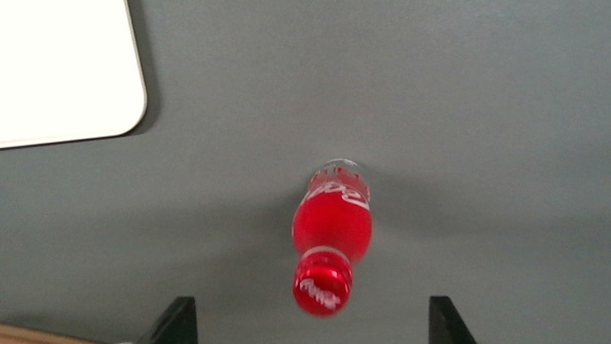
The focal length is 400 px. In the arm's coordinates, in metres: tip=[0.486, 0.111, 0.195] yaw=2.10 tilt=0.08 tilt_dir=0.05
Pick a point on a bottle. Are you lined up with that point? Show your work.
Bottle: pixel (332, 226)
Going straight down, the gripper lands at: (310, 292)
Gap right in the picture ≈ 0.006 m
Gap up in the picture ≈ 0.010 m
Picture right, in the arm's axes = (cos(yaw), sin(yaw)) = (cos(2.10), sin(2.10)) = (-0.505, 0.863)
Picture up, in the arm's axes = (-sin(yaw), cos(yaw)) = (-0.863, -0.505)
Move = gap right × picture right + gap up × picture up = 0.006 × (-0.505, 0.863) + 0.010 × (-0.863, -0.505) = (-0.012, 0.000) m
Target = tip + move = (0.486, 0.111) + (-0.012, 0.000) = (0.474, 0.111) m
Distance to move = √((-0.012)² + 0.000²) = 0.012 m
Lined up (within 0.02 m)? 0.012 < 0.02, so yes
